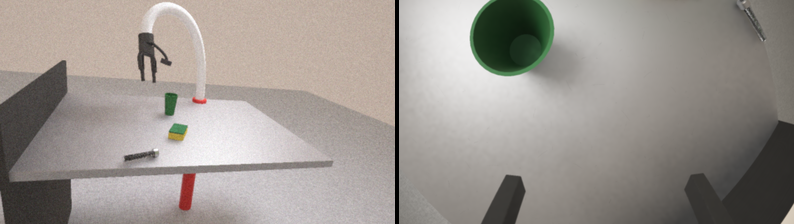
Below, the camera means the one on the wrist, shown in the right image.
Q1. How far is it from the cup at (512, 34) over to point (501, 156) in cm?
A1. Somewhere around 16.0 cm.

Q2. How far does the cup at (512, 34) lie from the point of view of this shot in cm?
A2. About 19.0 cm.

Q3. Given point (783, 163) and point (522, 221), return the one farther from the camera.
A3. Point (783, 163) is deeper.

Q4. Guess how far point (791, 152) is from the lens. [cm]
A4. Estimated at 31.7 cm.

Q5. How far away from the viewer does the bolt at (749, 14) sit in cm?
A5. About 28.4 cm.

